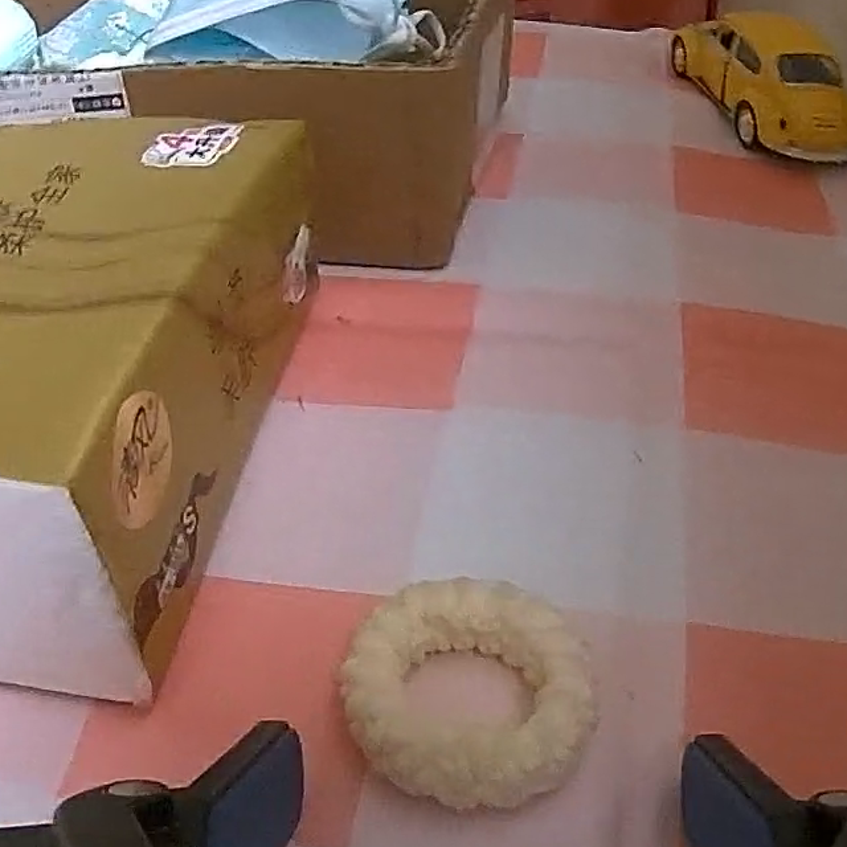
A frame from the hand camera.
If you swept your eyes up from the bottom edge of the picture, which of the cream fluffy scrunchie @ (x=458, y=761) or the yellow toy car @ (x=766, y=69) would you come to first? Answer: the cream fluffy scrunchie
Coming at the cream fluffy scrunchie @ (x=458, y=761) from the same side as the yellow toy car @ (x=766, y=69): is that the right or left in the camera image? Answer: right
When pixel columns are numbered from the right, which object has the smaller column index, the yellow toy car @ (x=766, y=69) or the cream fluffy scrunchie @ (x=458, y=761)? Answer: the yellow toy car
